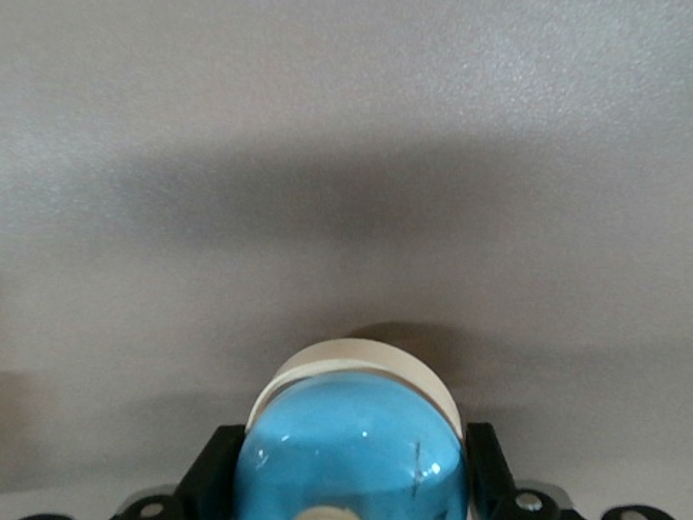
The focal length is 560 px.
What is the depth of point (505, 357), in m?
0.16
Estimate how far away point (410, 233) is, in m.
0.16
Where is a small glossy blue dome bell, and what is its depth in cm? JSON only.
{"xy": [350, 476], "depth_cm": 12.0}
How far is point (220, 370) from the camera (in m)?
0.17
